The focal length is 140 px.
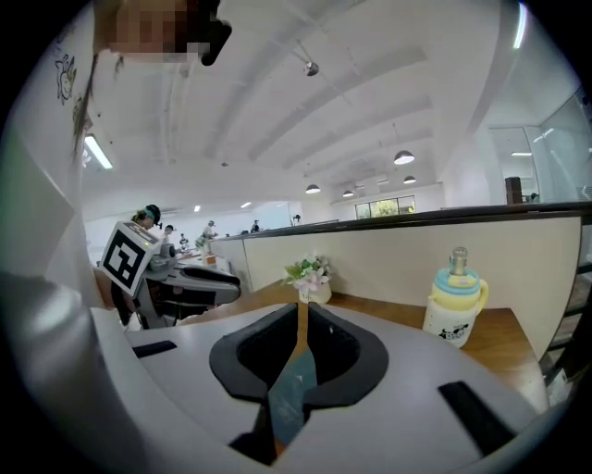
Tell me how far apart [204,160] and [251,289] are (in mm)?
4337

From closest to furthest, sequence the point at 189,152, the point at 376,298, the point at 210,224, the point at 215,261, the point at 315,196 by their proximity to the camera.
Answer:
the point at 376,298
the point at 215,261
the point at 189,152
the point at 210,224
the point at 315,196

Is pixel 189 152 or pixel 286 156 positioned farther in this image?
pixel 286 156

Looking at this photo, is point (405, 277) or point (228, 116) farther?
point (228, 116)

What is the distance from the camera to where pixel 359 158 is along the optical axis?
445.8 cm

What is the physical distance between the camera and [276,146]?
3.802 m

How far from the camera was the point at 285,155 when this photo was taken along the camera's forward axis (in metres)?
4.246

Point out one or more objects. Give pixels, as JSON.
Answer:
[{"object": "notebook", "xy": [291, 393]}]

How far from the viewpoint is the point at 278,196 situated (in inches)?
193.94

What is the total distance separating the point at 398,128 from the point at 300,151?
10.017ft

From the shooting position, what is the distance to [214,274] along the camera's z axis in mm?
216

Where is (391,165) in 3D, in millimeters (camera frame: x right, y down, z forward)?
(3480, -2734, 4572)

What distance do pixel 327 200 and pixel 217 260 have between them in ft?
17.570

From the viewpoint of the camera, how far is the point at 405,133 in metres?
3.008

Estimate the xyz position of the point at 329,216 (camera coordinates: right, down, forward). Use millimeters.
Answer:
(1170, -818, 5877)

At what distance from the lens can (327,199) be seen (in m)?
5.950

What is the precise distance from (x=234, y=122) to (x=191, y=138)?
117.7cm

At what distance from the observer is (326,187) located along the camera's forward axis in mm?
5878
